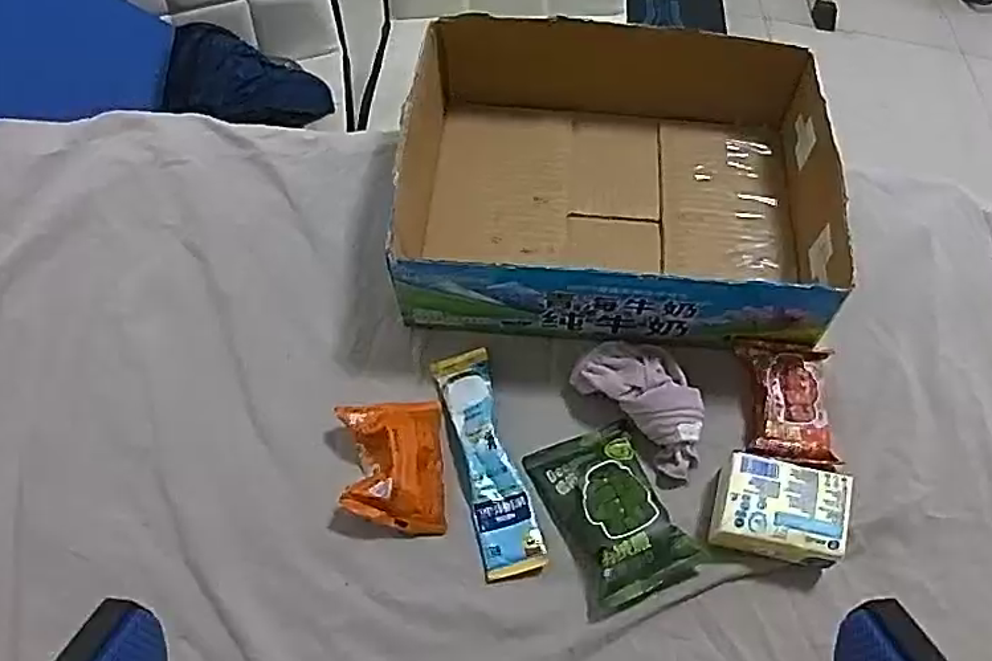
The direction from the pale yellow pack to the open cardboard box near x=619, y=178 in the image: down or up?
up

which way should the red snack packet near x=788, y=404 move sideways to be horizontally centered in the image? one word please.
left

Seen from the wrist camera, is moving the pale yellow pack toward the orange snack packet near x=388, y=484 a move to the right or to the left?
left

